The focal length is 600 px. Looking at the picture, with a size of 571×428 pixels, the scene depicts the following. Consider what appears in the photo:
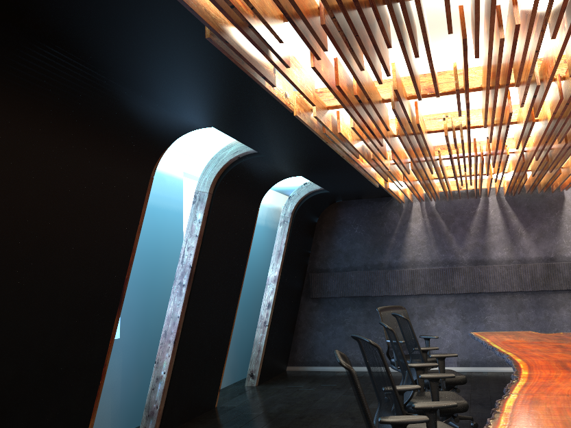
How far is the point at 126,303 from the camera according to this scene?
7339mm

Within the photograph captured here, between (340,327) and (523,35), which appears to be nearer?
(523,35)

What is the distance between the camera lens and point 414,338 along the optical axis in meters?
6.61

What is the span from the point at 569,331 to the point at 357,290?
352 centimetres

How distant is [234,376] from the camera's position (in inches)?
409

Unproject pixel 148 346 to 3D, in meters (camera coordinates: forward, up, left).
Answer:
(7.78, -1.65, 1.73)

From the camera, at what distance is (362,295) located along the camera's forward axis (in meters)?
11.2

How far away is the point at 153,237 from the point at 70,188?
11.5ft

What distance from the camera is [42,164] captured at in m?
4.23

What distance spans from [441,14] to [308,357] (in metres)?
8.18

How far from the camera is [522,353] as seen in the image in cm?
636

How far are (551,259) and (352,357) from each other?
383cm

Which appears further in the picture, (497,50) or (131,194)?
(131,194)

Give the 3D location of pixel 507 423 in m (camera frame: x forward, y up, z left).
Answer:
(3.48, -1.14, -1.21)

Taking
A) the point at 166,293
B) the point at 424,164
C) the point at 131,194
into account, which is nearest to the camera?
the point at 131,194

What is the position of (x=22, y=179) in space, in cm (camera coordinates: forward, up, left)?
(407, 24, 180)

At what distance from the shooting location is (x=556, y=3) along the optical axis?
3057 millimetres

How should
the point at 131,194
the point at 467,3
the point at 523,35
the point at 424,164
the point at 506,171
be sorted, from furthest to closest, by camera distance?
the point at 506,171 > the point at 424,164 > the point at 131,194 > the point at 467,3 > the point at 523,35

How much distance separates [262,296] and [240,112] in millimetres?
7391

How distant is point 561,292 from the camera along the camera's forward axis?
10310 millimetres

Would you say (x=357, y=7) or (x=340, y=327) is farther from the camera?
(x=340, y=327)

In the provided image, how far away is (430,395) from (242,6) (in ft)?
13.5

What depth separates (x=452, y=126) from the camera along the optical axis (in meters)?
5.89
